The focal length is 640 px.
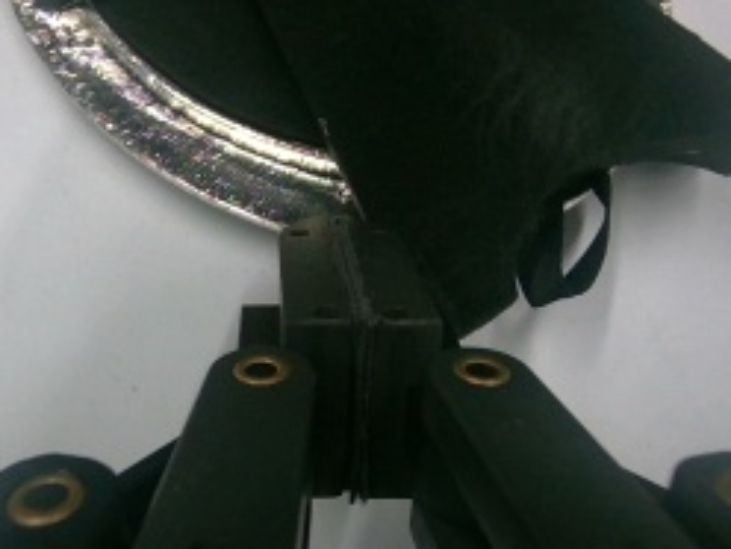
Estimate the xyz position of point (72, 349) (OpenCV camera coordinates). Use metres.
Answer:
(-0.052, 0.013, 0.109)

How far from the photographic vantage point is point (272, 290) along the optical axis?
0.114 m

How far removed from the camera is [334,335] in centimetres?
7.6

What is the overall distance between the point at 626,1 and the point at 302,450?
93 mm

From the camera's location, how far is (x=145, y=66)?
0.415ft

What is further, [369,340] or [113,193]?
[113,193]

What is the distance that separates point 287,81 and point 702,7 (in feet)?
0.298

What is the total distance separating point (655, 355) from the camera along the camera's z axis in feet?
0.371

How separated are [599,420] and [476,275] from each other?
36 mm

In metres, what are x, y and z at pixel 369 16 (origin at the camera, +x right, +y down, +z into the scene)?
(0.000, -0.045, 0.115)

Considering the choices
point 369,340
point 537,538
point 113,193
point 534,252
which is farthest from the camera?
point 113,193

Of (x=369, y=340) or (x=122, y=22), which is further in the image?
(x=122, y=22)

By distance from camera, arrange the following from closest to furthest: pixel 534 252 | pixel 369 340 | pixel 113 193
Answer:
1. pixel 369 340
2. pixel 534 252
3. pixel 113 193

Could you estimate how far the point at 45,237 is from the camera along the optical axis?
0.117 meters

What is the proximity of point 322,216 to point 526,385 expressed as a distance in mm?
43

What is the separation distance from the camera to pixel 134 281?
0.376 feet

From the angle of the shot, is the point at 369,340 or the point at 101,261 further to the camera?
the point at 101,261

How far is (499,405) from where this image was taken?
6.8cm

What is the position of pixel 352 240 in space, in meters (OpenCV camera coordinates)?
(-0.002, -0.005, 0.093)

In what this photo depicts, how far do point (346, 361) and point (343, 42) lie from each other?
0.062 m

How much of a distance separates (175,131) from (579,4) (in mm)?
75

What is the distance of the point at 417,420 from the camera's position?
77 millimetres

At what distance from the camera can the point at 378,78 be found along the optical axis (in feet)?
0.355
